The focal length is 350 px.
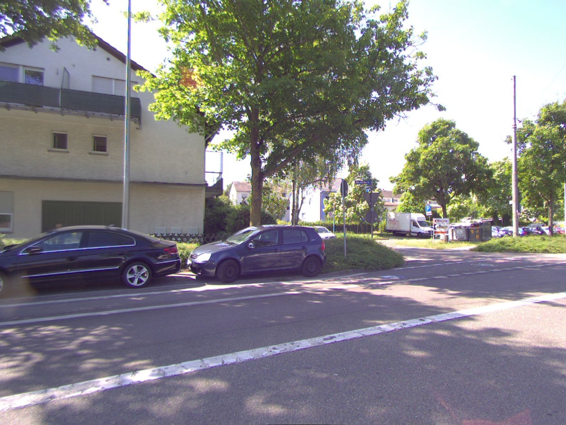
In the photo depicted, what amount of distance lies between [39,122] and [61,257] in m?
11.7

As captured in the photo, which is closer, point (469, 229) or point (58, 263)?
point (58, 263)

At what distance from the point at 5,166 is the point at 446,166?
97.5 ft

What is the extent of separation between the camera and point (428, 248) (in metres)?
20.5

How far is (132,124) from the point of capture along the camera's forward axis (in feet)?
57.3

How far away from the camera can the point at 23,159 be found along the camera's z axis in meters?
16.2

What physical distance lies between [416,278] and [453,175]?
23.0 meters

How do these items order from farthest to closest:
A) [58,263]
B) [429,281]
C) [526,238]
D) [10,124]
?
[526,238] > [10,124] > [429,281] > [58,263]

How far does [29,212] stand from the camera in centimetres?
1644

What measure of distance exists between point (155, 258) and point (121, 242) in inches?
32.9

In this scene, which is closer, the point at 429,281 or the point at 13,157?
the point at 429,281

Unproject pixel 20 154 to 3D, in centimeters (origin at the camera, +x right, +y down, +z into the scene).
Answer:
(-1157, -245, 1619)

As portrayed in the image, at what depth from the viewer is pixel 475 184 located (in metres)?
29.7

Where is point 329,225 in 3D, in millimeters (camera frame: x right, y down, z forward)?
(6865, 1832, 50479)

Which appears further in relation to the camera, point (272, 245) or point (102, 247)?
point (272, 245)

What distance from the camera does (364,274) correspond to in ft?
33.4

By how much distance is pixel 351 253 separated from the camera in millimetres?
12292

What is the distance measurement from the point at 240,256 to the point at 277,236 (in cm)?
126

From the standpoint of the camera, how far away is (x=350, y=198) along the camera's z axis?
43.4m

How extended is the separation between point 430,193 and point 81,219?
25.8 meters

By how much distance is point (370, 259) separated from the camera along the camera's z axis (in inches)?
477

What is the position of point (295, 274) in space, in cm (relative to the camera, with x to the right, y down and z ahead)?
(38, 179, 1044)

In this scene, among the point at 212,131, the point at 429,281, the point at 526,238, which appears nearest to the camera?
the point at 429,281
